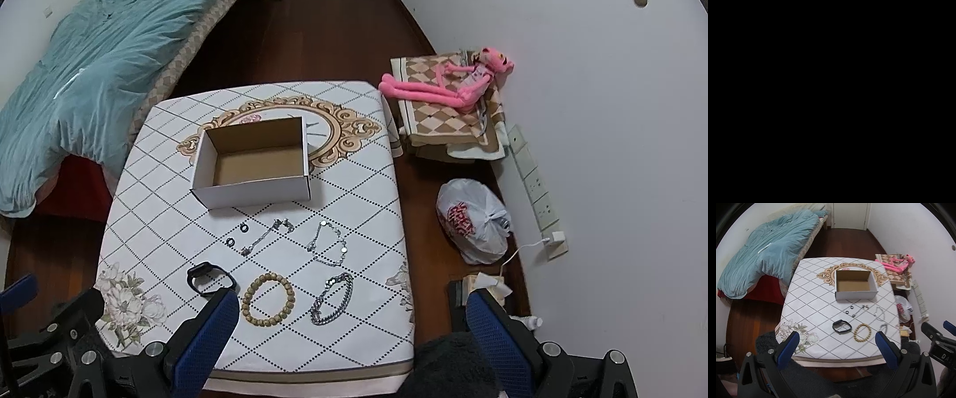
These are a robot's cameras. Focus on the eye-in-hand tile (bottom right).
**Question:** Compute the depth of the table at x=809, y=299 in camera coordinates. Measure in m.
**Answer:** ~0.419 meters

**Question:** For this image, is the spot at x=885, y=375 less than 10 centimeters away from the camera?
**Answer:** no

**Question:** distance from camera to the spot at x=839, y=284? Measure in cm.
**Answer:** ~45.0 centimeters

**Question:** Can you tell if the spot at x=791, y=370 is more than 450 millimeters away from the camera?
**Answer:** no

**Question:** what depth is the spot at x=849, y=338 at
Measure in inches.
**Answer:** ~13.7 inches

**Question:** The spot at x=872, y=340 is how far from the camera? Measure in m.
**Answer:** ~0.342 meters

